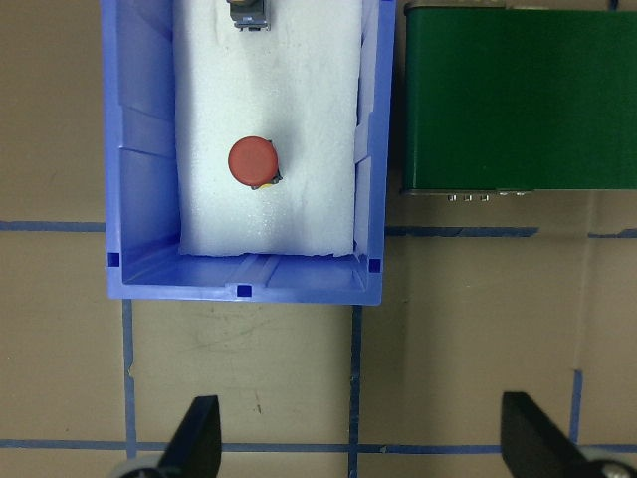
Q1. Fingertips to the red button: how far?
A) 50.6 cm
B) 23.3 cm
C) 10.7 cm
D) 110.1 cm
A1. B) 23.3 cm

